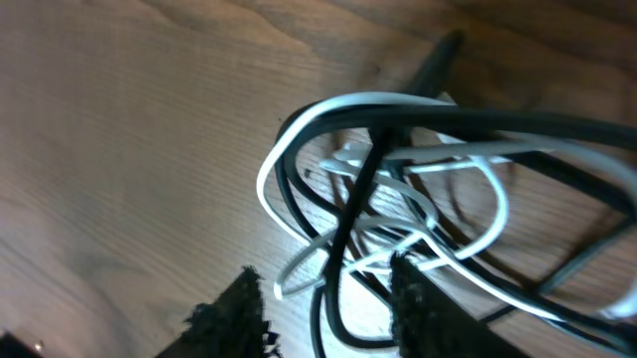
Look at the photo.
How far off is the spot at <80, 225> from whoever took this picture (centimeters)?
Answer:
Approx. 26.7cm.
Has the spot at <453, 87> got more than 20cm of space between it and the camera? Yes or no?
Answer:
No.
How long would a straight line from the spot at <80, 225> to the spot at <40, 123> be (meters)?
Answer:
Approx. 0.086m.
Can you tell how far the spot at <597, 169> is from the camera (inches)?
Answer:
Approx. 4.8in.
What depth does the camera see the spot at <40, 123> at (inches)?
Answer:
Approx. 9.9in.
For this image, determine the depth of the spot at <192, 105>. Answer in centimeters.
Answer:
Approx. 19.0cm.
